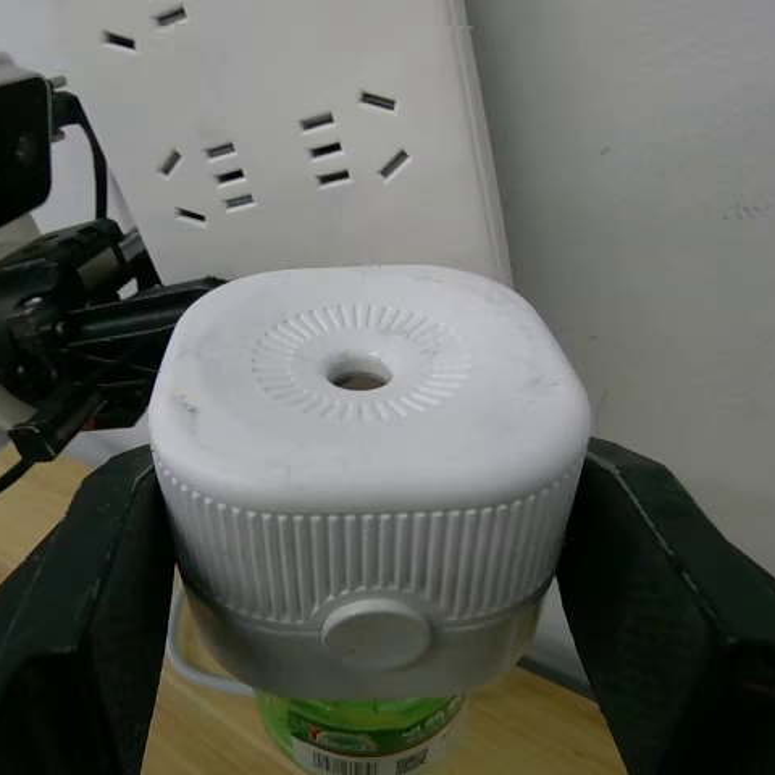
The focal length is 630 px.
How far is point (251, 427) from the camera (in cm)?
7.4
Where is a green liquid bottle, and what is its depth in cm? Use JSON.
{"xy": [362, 733], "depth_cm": 9.2}
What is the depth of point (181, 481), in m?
0.07
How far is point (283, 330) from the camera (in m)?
0.10
